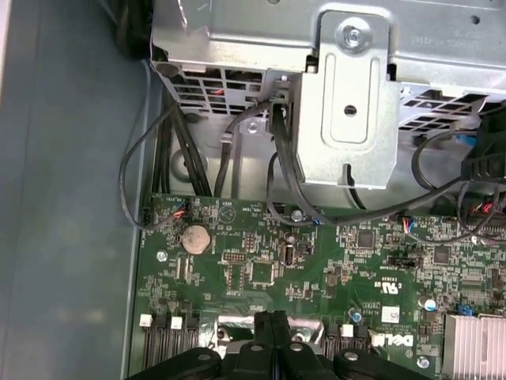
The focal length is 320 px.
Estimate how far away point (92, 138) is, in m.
0.148
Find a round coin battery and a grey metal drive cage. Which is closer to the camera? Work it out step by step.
Round coin battery: at (195, 236), depth ≈ 21.9 cm
Grey metal drive cage: at (349, 103), depth ≈ 14.8 cm
Compare the depths: 14.8 < 21.9
Closer to the camera: grey metal drive cage
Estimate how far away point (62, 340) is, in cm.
13.4
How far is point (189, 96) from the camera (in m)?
0.200
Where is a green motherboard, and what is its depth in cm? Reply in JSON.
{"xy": [316, 261], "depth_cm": 22.7}
